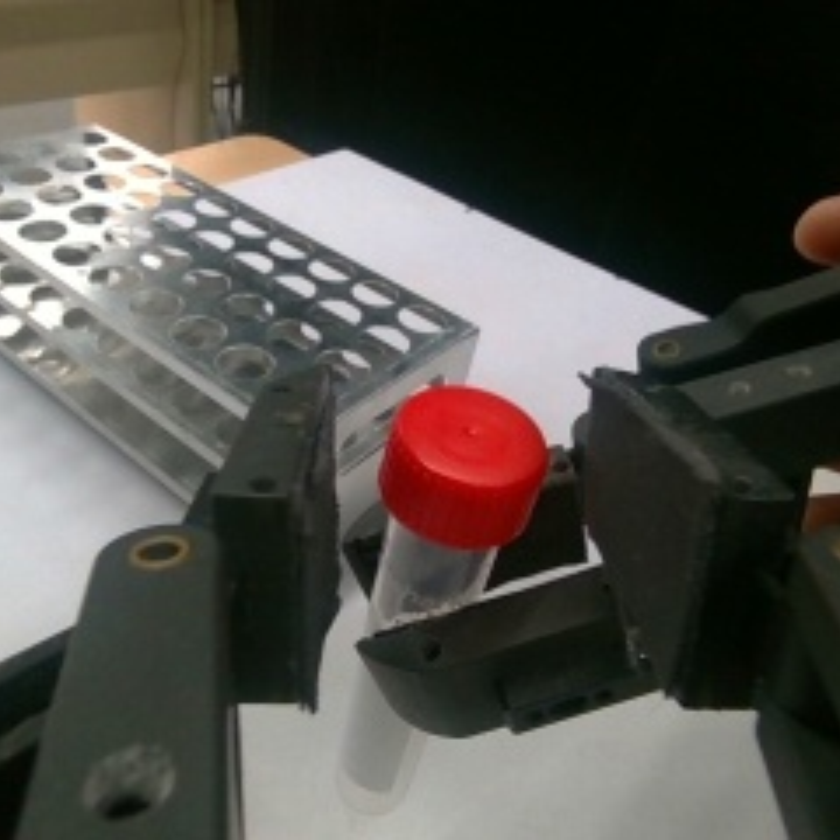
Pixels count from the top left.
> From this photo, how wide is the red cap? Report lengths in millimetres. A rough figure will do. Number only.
19
